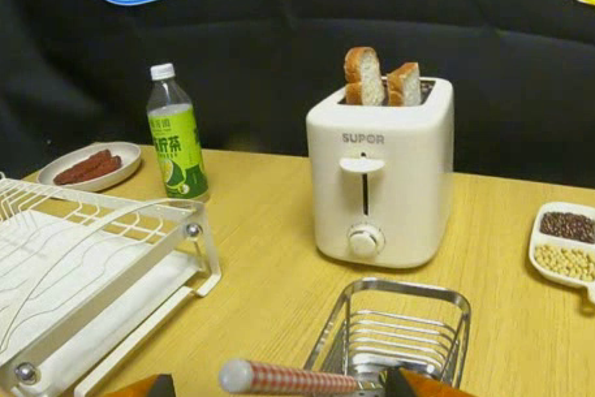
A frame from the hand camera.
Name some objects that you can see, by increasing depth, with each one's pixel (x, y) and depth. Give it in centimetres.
- white toaster: [382, 176], 34.9 cm
- bread slice: [404, 83], 38.1 cm
- bread slice: [362, 70], 40.4 cm
- green plastic bottle: [175, 134], 51.0 cm

